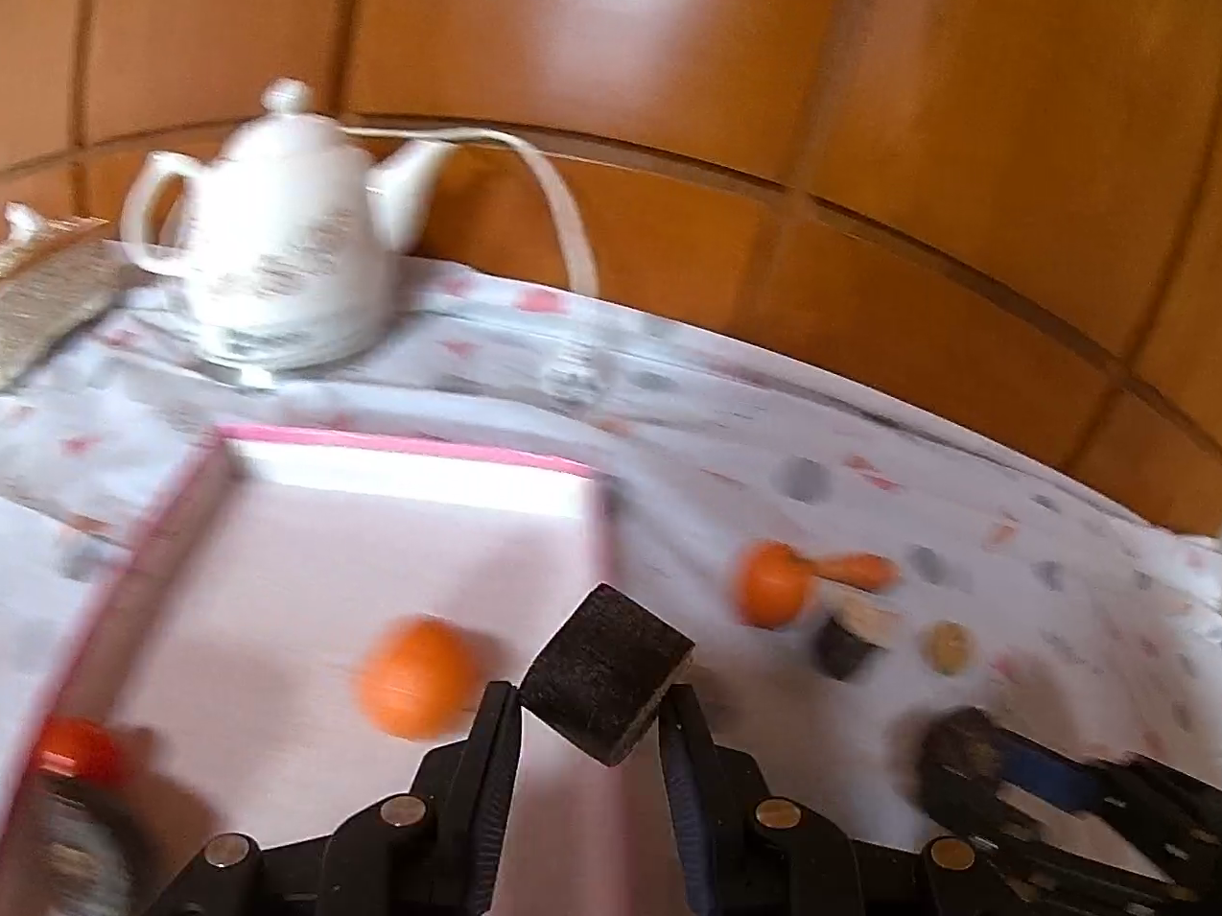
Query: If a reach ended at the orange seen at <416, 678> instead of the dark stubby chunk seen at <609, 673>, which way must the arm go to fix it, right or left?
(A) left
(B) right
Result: B
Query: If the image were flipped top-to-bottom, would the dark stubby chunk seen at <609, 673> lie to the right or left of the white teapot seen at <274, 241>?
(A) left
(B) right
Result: B
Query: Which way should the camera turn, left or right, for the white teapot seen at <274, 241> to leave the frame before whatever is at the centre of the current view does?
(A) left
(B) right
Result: B
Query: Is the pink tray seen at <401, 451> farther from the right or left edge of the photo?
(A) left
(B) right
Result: B
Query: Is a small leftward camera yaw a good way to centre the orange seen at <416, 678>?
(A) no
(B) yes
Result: B
